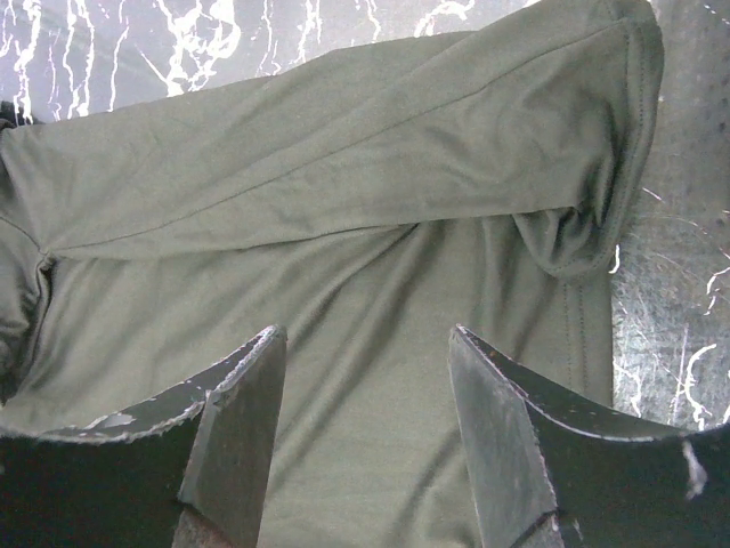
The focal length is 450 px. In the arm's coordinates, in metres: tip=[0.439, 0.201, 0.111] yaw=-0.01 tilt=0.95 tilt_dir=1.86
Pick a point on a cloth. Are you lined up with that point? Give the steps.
Cloth: at (371, 199)
Spot straight below the gripper: (434, 318)
Error right in the image: about -0.034 m
Error up in the image: about 0.065 m
Image right, in the arm's axes = (cos(yaw), sin(yaw)) = (cos(-0.01), sin(-0.01)) = (1.000, -0.010)
Image up, in the arm's axes = (-sin(yaw), cos(yaw)) = (0.010, 1.000)
Move = error right * image right + error up * image up = -0.034 * (1.000, -0.010) + 0.065 * (0.010, 1.000) = (-0.033, 0.065) m
Goal = tip + move = (0.439, 0.201) + (-0.033, 0.065) = (0.406, 0.266) m
Distance to move = sqrt((-0.033)^2 + 0.065^2) = 0.073 m
Lined up (within 0.02 m)? 0.073 >= 0.02, so no
